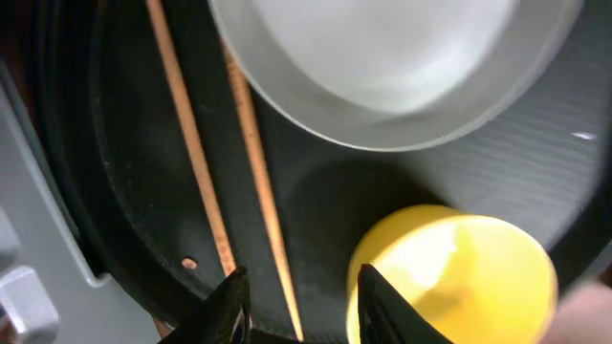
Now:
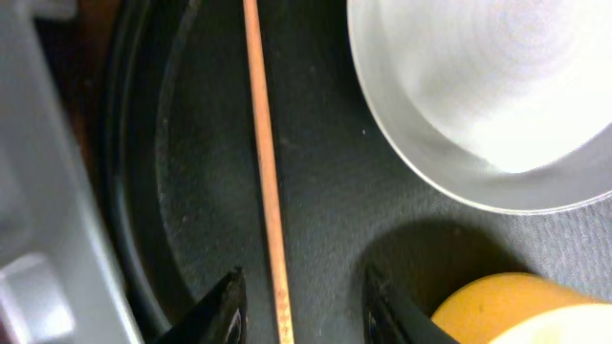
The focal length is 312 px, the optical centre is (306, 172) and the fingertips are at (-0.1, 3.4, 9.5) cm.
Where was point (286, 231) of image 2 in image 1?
[215, 182]
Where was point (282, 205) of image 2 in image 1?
[208, 160]
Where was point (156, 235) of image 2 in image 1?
[108, 202]
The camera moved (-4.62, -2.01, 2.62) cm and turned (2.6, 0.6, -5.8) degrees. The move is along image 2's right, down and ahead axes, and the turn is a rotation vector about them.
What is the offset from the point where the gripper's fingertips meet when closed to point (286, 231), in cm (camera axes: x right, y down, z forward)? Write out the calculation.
Same point in image 1: (215, 182)
Lens distortion: small
Corrected for the turn = (215, 182) rotated by (-2.6, -0.6, 5.8) degrees = (210, 187)
Shift in x = 210 - 286 = -76 px
Pixels from centre = 210 - 306 = -96 px
Depth = (focal length · move right - pixels from centre · move ahead) / shift = (312 · (-4.62) - (-96) · 2.62) / (-76) = (-1441.44 - (-251.52)) / (-76) = -1189.92 / (-76) = 15.7 cm
Right of the camera = (x - centre x) · depth / focal length = (286 - 306) · 15.7 / 312 = -1.0 cm
Down from the camera = (y - centre y) · depth / focal length = (231 - 172) · 15.7 / 312 = 3.0 cm
From the fingertips = (right, down, depth) - fingertips = (-1.0, 3.0, 15.7) - (-0.1, 3.4, 9.5) = (-0.9, -0.4, 6.2) cm
Between the fingers? no
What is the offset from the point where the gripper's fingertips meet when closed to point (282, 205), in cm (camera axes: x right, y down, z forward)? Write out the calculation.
Same point in image 1: (208, 160)
Lens distortion: small
Corrected for the turn = (208, 160) rotated by (-2.6, -0.6, 5.8) degrees = (206, 164)
Shift in x = 206 - 282 = -76 px
Pixels from centre = 206 - 306 = -100 px
Depth = (focal length · move right - pixels from centre · move ahead) / shift = (312 · (-4.62) - (-100) · 2.62) / (-76) = (-1441.44 - (-262)) / (-76) = -1179.44 / (-76) = 15.5 cm
Right of the camera = (x - centre x) · depth / focal length = (282 - 306) · 15.5 / 312 = -1.2 cm
Down from the camera = (y - centre y) · depth / focal length = (205 - 172) · 15.5 / 312 = 1.6 cm
From the fingertips = (right, down, depth) - fingertips = (-1.2, 1.6, 15.5) - (-0.1, 3.4, 9.5) = (-1.1, -1.8, 6.0) cm
Between the fingers? no
